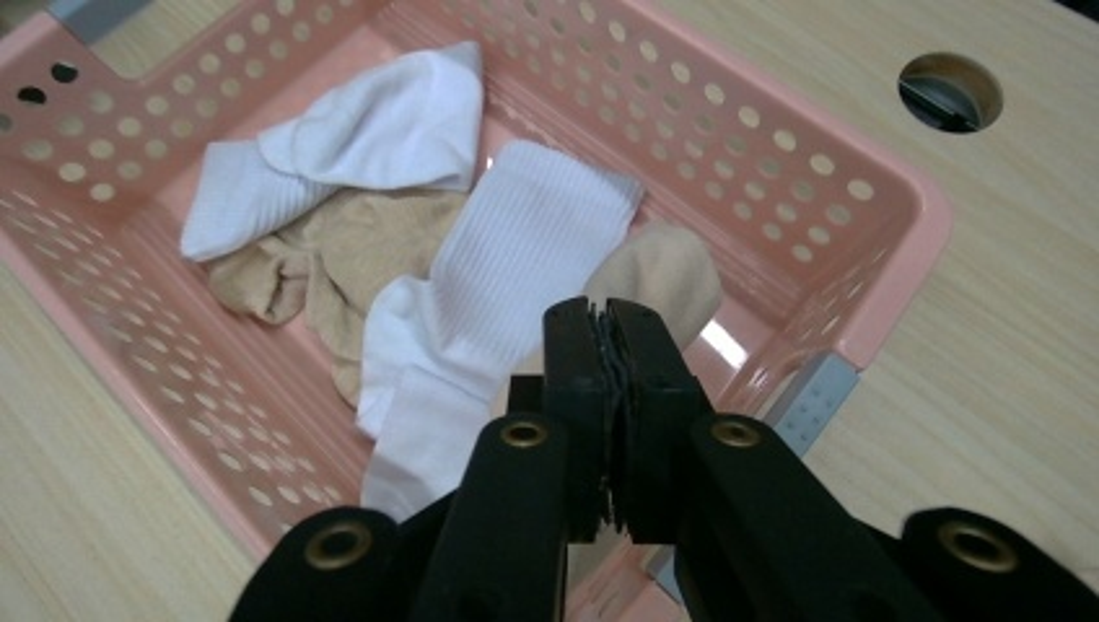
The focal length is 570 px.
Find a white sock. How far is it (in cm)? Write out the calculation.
Pixel: (548, 213)
Edge pixels: (374, 453), (572, 161)
Apparent span = √((572 − 374)² + (453 − 161)²) = 353 px
Actual span ≈ 15.1 cm
Depth = focal length × actual span ÷ apparent span = 570 × 15.1 ÷ 353 = 24.4 cm
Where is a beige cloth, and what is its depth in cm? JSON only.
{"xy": [317, 268], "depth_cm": 23.7}
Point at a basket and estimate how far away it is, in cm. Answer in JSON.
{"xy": [817, 216], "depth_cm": 20.9}
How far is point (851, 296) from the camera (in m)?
0.17
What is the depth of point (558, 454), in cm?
6.8
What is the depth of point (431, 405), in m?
0.22
